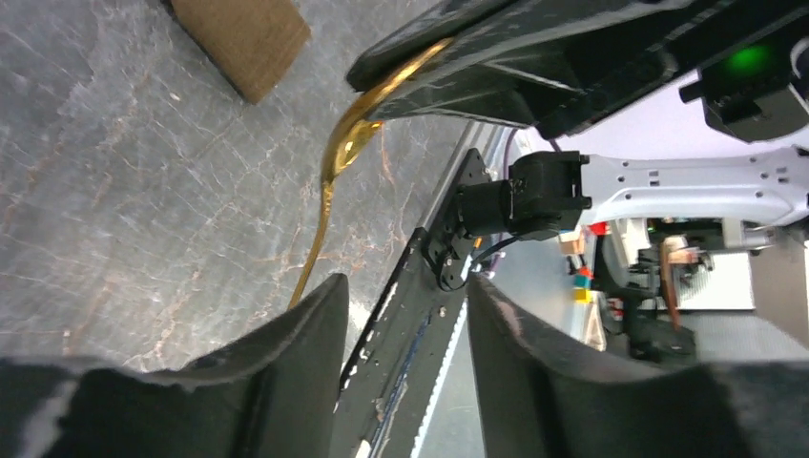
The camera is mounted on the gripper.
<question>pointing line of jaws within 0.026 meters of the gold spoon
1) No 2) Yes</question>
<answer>1) No</answer>
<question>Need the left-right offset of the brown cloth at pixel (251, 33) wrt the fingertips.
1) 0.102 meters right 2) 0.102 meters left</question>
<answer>2) 0.102 meters left</answer>
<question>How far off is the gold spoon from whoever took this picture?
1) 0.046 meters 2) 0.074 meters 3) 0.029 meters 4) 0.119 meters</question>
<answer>4) 0.119 meters</answer>
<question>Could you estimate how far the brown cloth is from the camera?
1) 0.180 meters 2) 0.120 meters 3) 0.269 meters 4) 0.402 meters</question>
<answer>3) 0.269 meters</answer>
